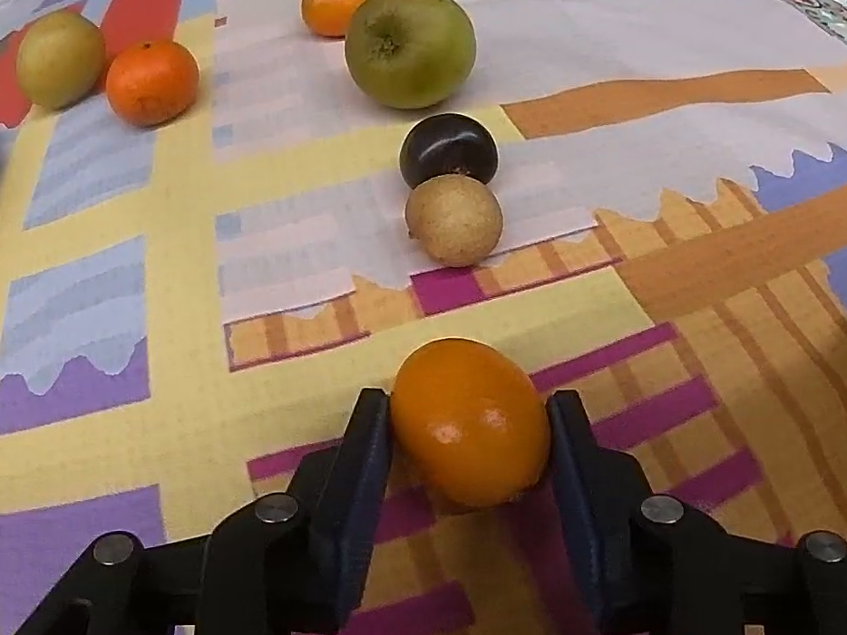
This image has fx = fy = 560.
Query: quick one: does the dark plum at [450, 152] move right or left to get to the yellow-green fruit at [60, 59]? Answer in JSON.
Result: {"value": "left"}
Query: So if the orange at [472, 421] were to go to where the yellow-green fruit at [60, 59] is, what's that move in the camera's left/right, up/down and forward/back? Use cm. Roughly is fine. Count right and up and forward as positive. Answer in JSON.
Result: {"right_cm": -19, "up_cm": 13, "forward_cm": 9}
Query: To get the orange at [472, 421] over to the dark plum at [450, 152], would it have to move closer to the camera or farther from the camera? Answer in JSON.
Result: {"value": "farther"}
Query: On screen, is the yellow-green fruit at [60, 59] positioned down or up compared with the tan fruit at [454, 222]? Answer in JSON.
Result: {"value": "up"}
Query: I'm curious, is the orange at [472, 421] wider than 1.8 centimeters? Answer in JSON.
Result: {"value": true}
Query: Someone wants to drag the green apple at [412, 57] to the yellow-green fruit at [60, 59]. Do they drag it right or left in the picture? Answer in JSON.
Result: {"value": "left"}
